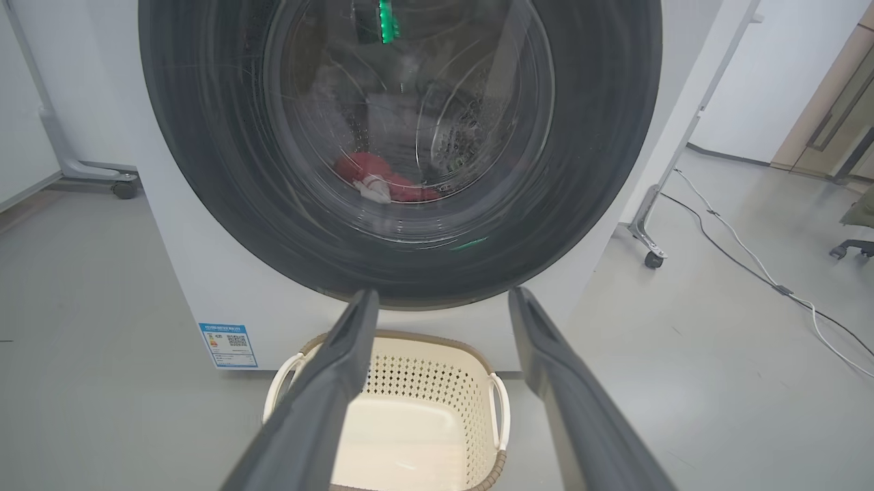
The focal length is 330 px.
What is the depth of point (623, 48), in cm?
30.0
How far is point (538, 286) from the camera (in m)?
0.502
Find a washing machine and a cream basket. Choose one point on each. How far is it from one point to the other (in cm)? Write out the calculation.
Washing machine: pixel (462, 185), depth ≈ 42.9 cm
Cream basket: pixel (423, 440), depth ≈ 51.2 cm
Offset in the image plane ≈ 38.1 cm
Depth offset = 51.2 - 42.9 = 8.3 cm
Distance = √(offset in the image plane² + depth offset²) = √(38.1² + 8.3²) = 39.0 cm
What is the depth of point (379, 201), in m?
0.428
